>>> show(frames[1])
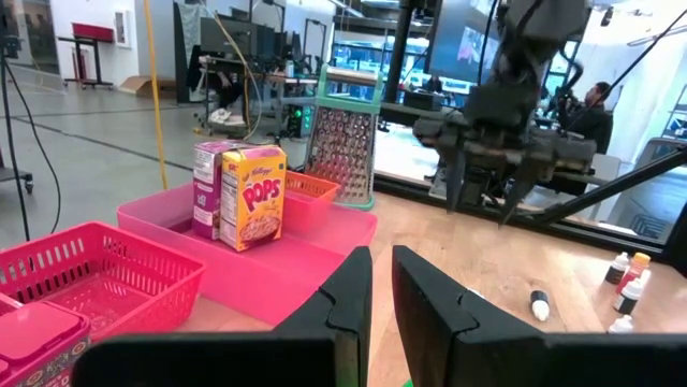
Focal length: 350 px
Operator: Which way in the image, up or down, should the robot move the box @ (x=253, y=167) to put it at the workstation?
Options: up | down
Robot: down
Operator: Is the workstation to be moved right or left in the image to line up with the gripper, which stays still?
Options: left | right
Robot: left
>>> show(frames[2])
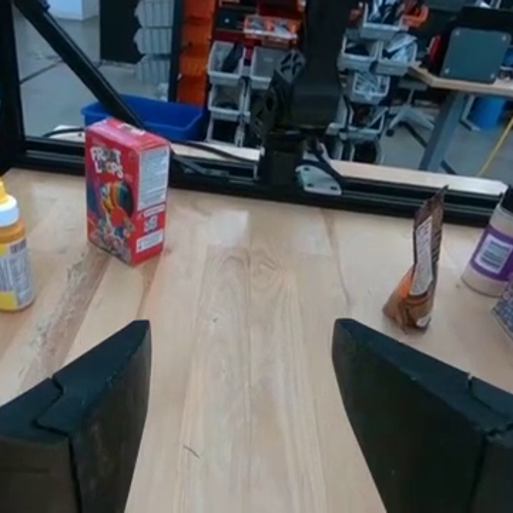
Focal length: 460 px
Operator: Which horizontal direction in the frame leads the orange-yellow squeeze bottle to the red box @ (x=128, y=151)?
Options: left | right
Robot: right
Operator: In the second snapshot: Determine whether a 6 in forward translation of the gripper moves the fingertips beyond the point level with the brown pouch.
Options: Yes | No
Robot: No
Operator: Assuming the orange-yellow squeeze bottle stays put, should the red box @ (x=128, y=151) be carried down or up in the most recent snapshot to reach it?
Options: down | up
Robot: down
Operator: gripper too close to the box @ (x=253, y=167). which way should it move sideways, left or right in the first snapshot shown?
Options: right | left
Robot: right
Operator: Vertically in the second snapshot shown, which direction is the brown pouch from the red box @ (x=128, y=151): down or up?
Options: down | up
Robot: down
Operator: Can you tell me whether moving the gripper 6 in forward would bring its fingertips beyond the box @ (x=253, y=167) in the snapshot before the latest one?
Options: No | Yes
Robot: No
